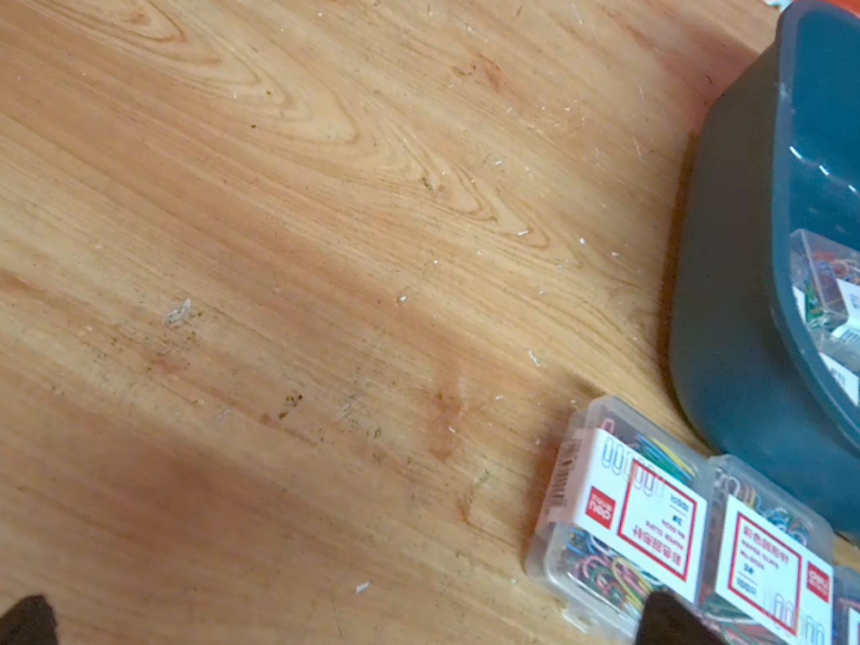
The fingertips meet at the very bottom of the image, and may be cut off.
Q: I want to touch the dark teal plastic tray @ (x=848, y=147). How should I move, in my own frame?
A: To get to the dark teal plastic tray: 29.6 centimetres to the right, 0.8 centimetres up and 27.8 centimetres forward.
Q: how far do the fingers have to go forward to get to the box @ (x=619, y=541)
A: 7.4 centimetres or so.
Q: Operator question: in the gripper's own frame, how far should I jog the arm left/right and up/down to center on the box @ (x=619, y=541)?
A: To line the gripper up with the box @ (x=619, y=541) in its own frame, it should move 9.1 centimetres to the right and 6.6 centimetres down.
